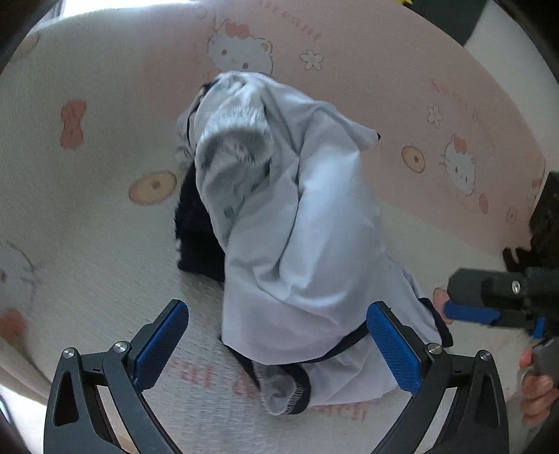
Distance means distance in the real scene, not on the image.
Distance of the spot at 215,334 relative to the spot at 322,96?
45.8 centimeters
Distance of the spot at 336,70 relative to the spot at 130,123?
43.3 centimeters
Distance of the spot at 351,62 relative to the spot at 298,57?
11.6 centimeters
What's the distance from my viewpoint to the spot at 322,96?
37.5 centimeters
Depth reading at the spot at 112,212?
23.9 centimeters
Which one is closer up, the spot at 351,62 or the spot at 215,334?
the spot at 215,334
